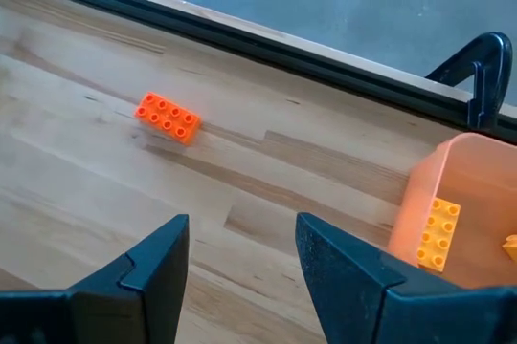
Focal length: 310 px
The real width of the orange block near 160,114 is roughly 3.1 cm.
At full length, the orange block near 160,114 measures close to 6.6 cm.
